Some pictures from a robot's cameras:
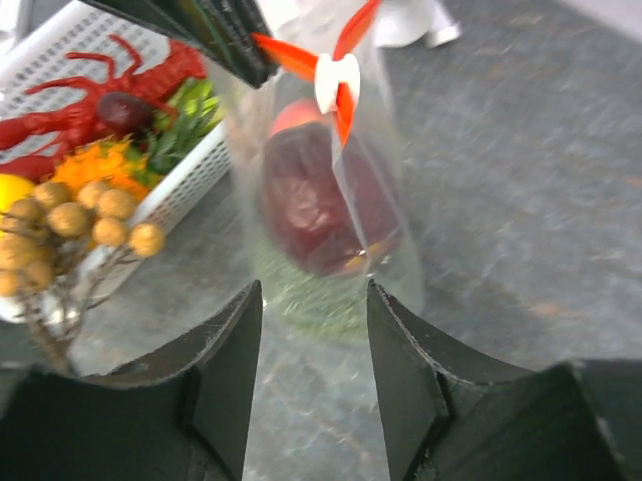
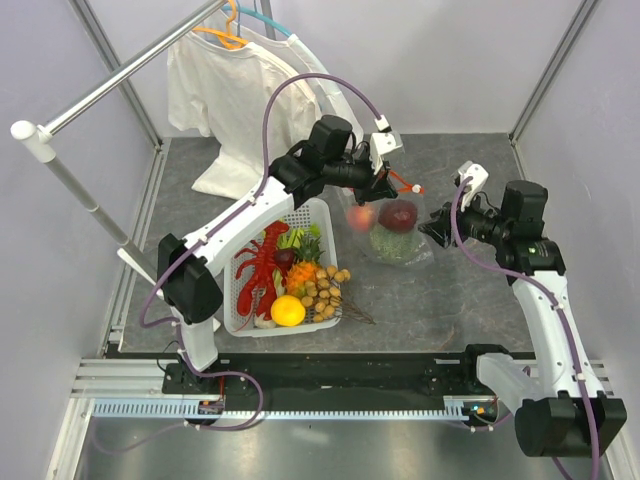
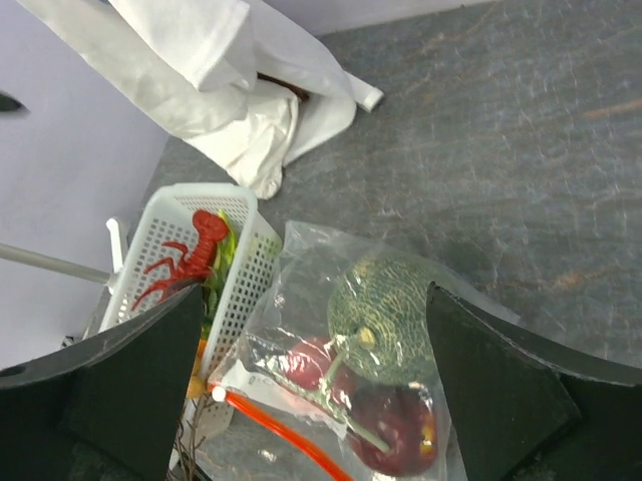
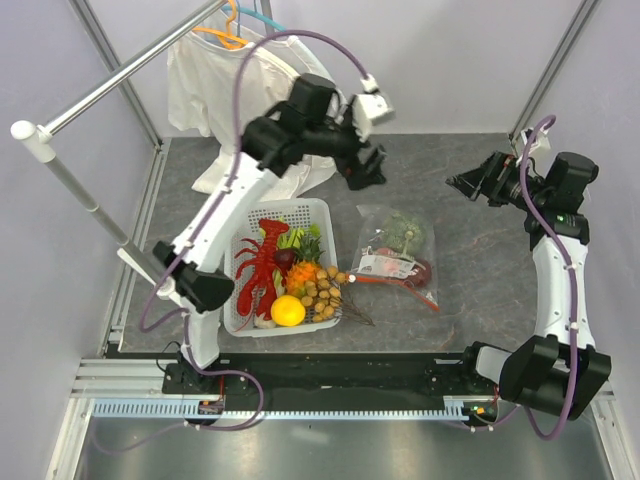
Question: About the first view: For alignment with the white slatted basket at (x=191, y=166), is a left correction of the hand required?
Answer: Yes.

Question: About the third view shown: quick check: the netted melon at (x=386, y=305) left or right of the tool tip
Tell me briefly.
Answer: My answer: right.

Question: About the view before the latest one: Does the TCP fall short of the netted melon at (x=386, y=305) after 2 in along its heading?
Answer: Yes.

